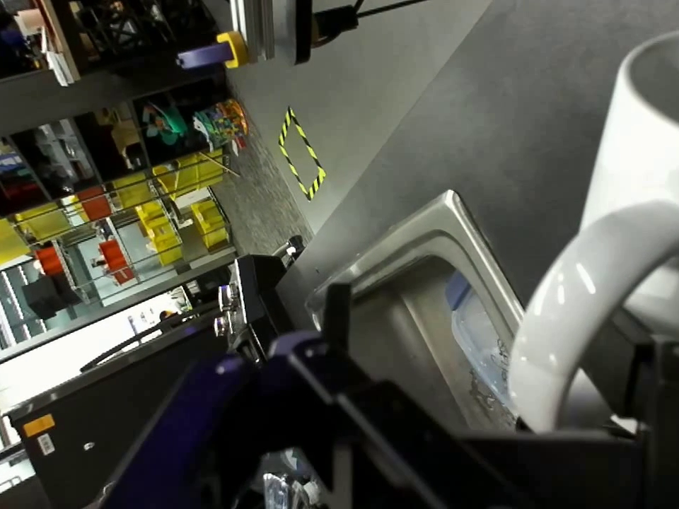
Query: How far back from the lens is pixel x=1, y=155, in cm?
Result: The depth is 359.3 cm.
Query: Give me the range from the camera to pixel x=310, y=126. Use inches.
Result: 110.1 in.
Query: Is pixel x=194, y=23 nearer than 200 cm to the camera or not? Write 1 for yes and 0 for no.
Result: 0
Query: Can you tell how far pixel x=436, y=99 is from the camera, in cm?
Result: It's 33.6 cm away.
